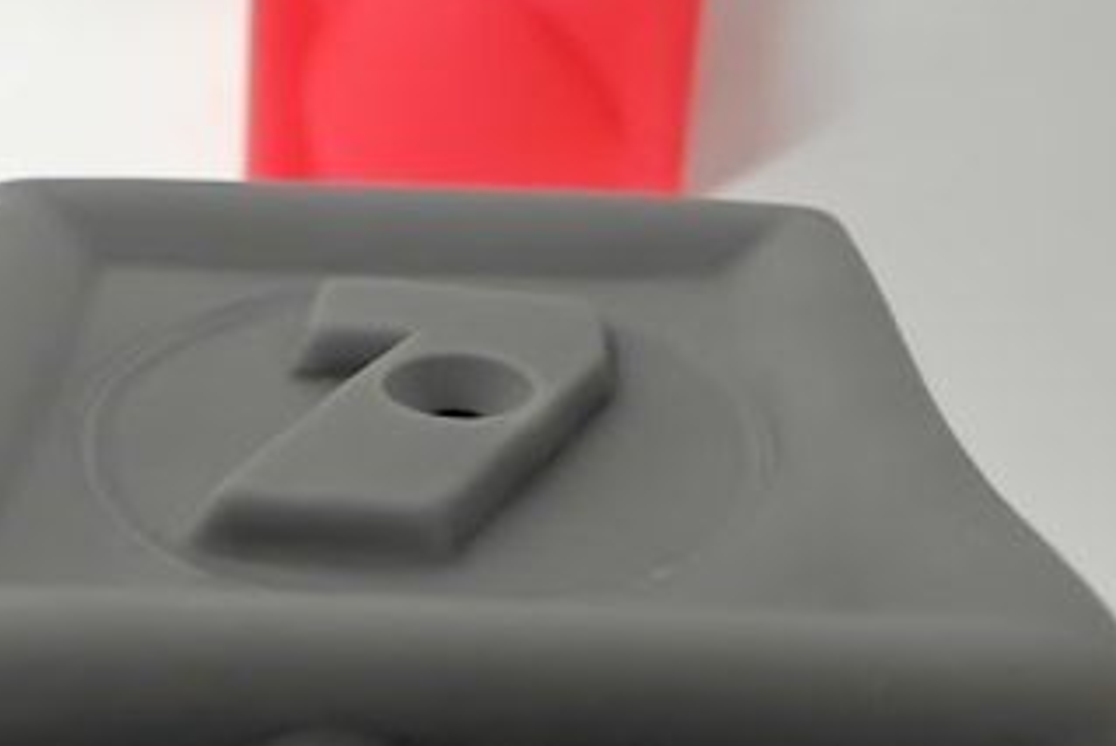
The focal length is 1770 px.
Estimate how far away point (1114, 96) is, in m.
0.265
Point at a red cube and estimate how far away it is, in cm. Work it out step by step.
Position in the image: (439, 33)
Endpoints: (254, 28), (694, 47)
Size in the image = √((694 - 254)² + (47 - 28)²) = 440 px
Real size ≈ 5.3 cm
Depth = focal length × real size / size in the image = 1770 × 5.3 / 440 = 21.3 cm
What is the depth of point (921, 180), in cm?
26.9
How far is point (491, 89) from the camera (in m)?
0.213
